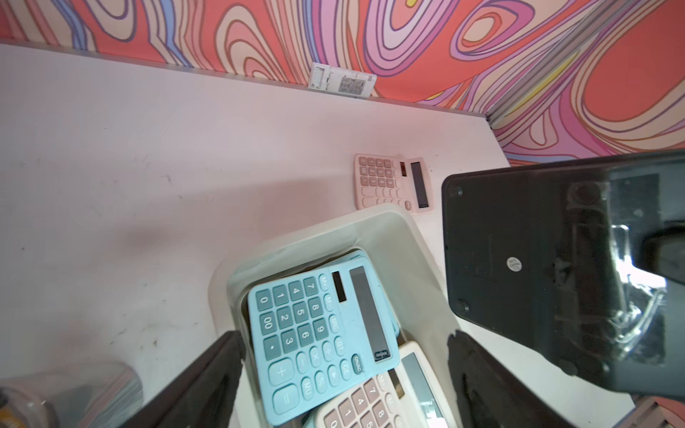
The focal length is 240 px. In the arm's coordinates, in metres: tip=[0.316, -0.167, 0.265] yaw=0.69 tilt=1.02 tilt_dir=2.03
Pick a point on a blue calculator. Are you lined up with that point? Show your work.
Blue calculator: at (315, 333)
Where the gripper would land if it went straight down: (285, 350)
Offset right in the picture ≈ 0.028 m
Offset up in the picture ≈ 0.013 m
Picture right, in the arm's axes = (cos(yaw), sin(yaw)) = (cos(0.69), sin(0.69)) = (0.771, 0.637)
Picture up, in the arm's axes = (-sin(yaw), cos(yaw)) = (-0.637, 0.771)
Move = offset right × picture right + offset up × picture up = 0.028 × (0.771, 0.637) + 0.013 × (-0.637, 0.771) = (0.013, 0.028) m
Target = tip + move = (0.316, -0.167) + (0.013, 0.028) = (0.329, -0.139) m
Length of the move = √(0.013² + 0.028²) = 0.031 m
Lined up (within 0.02 m)? 0.031 ≥ 0.02, so no
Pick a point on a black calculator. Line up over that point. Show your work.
Black calculator: at (518, 259)
Where the gripper would land if it went straight down: (285, 350)
Offset right in the picture ≈ 0.118 m
Offset up in the picture ≈ 0.046 m
Picture right, in the arm's axes = (cos(yaw), sin(yaw)) = (cos(0.69), sin(0.69)) = (0.771, 0.637)
Picture up, in the arm's axes = (-sin(yaw), cos(yaw)) = (-0.637, 0.771)
Move = offset right × picture right + offset up × picture up = 0.118 × (0.771, 0.637) + 0.046 × (-0.637, 0.771) = (0.062, 0.111) m
Target = tip + move = (0.316, -0.167) + (0.062, 0.111) = (0.378, -0.056) m
Length of the move = √(0.062² + 0.111²) = 0.127 m
Lined up already (within 0.02 m)? 0.127 ≥ 0.02, so no
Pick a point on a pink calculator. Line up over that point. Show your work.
Pink calculator: at (392, 183)
Where the gripper would land if it went straight down: (285, 350)
Offset right in the picture ≈ 0.184 m
Offset up in the picture ≈ 0.265 m
Picture right, in the arm's axes = (cos(yaw), sin(yaw)) = (cos(0.69), sin(0.69)) = (0.771, 0.637)
Picture up, in the arm's axes = (-sin(yaw), cos(yaw)) = (-0.637, 0.771)
Move = offset right × picture right + offset up × picture up = 0.184 × (0.771, 0.637) + 0.265 × (-0.637, 0.771) = (-0.027, 0.322) m
Target = tip + move = (0.316, -0.167) + (-0.027, 0.322) = (0.289, 0.155) m
Length of the move = √((-0.027)² + 0.322²) = 0.323 m
Lined up already (within 0.02 m)? 0.323 ≥ 0.02, so no
